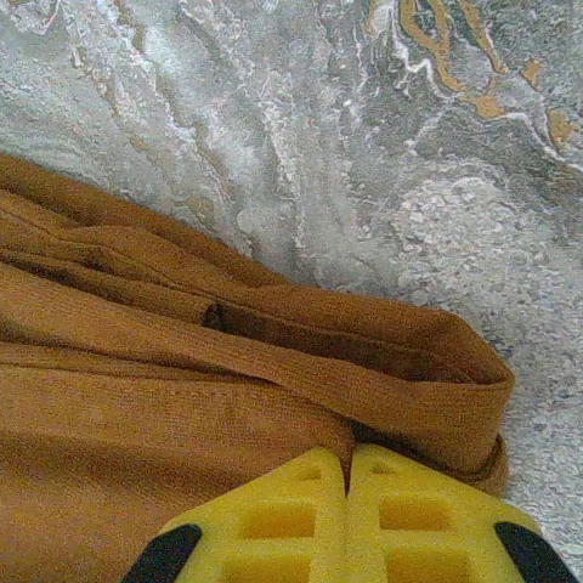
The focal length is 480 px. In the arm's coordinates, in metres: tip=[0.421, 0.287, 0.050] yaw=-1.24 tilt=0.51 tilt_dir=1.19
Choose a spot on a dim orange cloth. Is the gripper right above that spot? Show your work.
Dim orange cloth: at (139, 371)
Where the gripper would land: (392, 417)
Offset right in the picture ~ -0.050 m
Offset up in the picture ~ 0.016 m
Picture right, in the arm's axes = (cos(yaw), sin(yaw)) = (cos(-1.24), sin(-1.24)) = (0.325, -0.946)
Picture up, in the arm's axes = (-sin(yaw), cos(yaw)) = (0.946, 0.325)
Move = offset right * picture right + offset up * picture up = -0.050 * (0.325, -0.946) + 0.016 * (0.946, 0.325) = (-0.001, 0.053) m
Goal = tip + move = (0.421, 0.287) + (-0.001, 0.053) = (0.420, 0.340) m
Distance to move = sqrt((-0.001)**2 + 0.053**2) = 0.053 m
Lined up (within 0.02 m)? 0.053 >= 0.02, so no
